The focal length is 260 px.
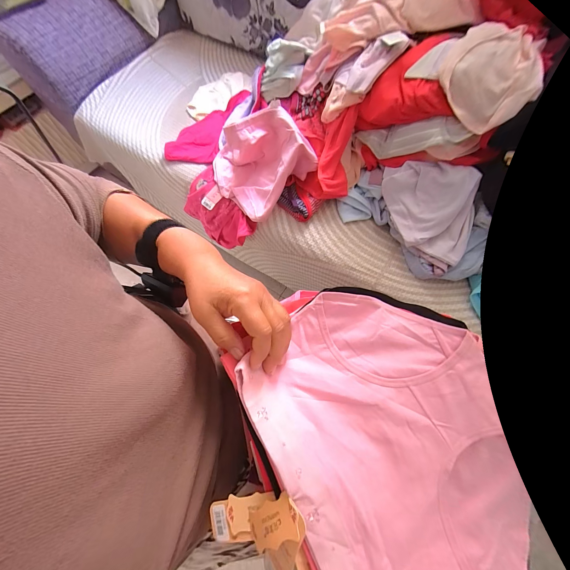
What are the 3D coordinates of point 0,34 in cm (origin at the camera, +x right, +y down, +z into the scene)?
(-72.8, -64.1, 65.8)

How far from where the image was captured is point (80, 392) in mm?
169

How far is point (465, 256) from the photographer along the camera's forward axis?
0.46m

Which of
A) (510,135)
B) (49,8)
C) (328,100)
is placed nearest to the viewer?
(510,135)

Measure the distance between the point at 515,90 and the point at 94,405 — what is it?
626 mm

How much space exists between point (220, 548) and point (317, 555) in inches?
7.54

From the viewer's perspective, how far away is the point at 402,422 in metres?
0.26

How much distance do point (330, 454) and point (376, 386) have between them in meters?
0.08

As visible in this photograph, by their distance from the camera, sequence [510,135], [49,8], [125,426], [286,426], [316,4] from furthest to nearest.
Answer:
[49,8] > [316,4] > [510,135] > [286,426] > [125,426]

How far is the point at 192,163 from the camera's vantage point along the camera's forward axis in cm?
64.8

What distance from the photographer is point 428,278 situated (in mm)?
483

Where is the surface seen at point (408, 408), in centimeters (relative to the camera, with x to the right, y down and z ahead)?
(12.8, 12.8, 26.8)

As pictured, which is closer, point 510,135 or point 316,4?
point 510,135

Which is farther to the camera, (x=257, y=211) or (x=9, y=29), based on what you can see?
(x=9, y=29)

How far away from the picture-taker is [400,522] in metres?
0.24

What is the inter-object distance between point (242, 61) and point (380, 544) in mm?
1196

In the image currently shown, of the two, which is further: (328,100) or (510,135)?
(328,100)

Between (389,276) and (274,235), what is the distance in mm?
258

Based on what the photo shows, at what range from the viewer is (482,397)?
0.26m

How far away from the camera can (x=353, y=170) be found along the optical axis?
566 mm

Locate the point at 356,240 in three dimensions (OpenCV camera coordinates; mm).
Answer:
(149, -92, 537)

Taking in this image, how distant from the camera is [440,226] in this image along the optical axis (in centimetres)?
46.1

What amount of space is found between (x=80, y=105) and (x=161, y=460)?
98.5 cm
